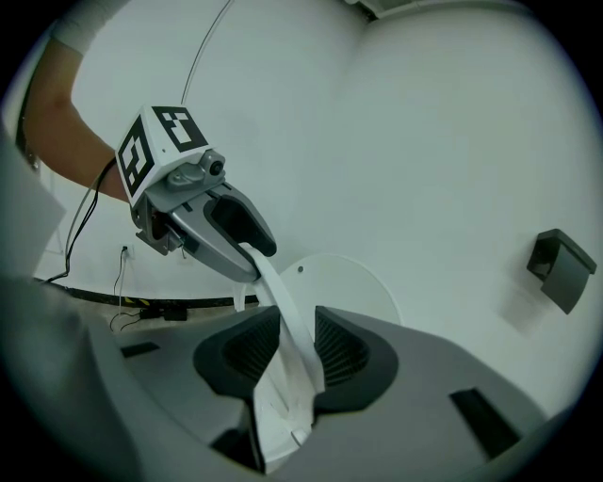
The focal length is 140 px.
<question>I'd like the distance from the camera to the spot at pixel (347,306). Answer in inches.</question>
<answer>~10.2 in</answer>
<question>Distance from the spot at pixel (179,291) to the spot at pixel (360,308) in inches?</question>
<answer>~40.7 in</answer>
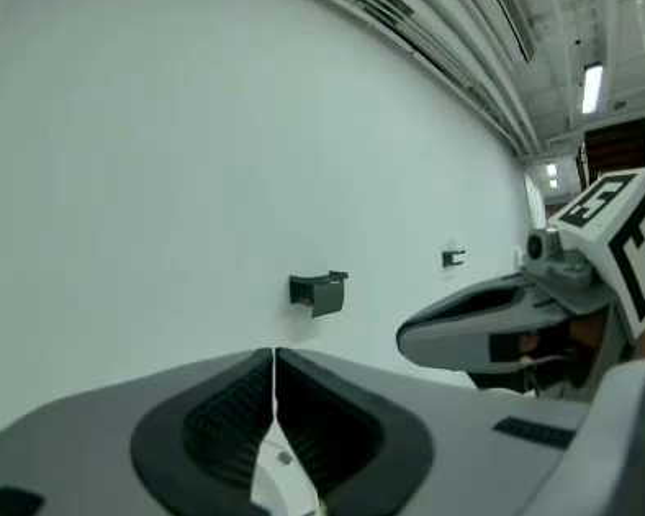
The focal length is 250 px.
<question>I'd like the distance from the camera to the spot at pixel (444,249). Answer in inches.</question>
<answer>~63.7 in</answer>
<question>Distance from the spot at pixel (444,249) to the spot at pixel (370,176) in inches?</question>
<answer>~32.3 in</answer>
